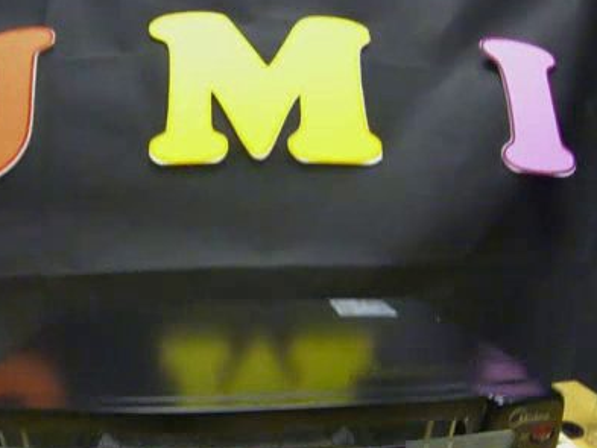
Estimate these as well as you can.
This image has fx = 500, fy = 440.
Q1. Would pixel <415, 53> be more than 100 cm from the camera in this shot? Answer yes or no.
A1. no

